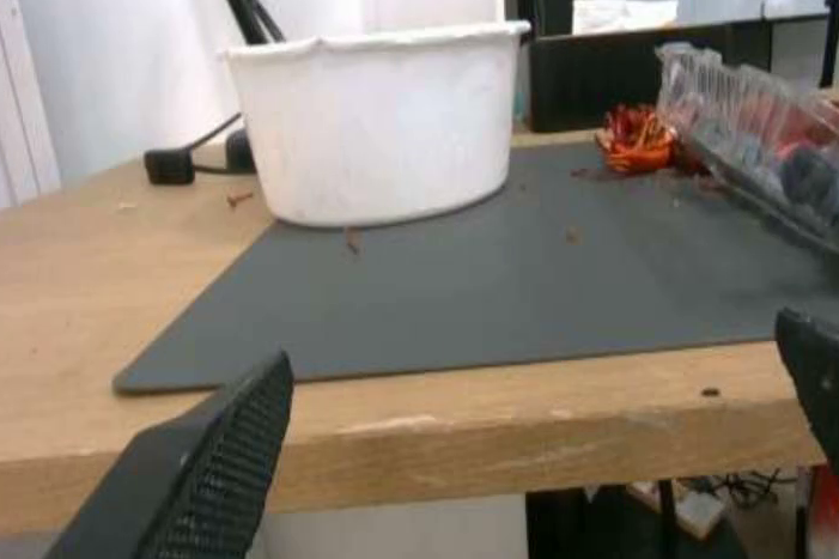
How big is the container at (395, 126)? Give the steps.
Real span ≈ 18.2 cm
Edge pixels: (250, 139), (511, 117)
Apparent span = √((511 - 250)² + (139 - 117)²) = 262 px
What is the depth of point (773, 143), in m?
0.26
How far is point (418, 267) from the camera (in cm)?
31.9
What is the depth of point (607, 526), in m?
1.24
